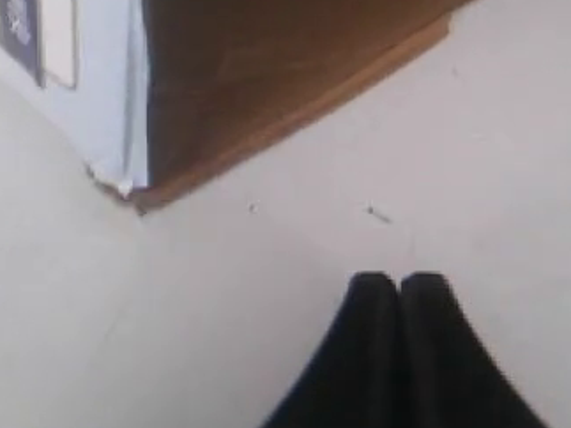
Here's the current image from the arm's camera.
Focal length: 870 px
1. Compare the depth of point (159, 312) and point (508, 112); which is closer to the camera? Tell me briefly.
Checking point (159, 312) against point (508, 112), the one with less depth is point (159, 312).
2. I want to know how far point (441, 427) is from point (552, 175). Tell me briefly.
The straight-line distance between point (441, 427) and point (552, 175) is 12.6 centimetres.
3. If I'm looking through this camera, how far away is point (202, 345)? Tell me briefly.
Looking through the camera, point (202, 345) is about 15.3 centimetres away.
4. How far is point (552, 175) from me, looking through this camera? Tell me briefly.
From where the picture was taken, point (552, 175) is about 19.5 centimetres away.
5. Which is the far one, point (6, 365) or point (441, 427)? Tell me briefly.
Of point (6, 365) and point (441, 427), the more distant from the viewpoint is point (6, 365).
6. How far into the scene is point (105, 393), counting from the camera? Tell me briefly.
Looking through the camera, point (105, 393) is about 14.5 centimetres away.
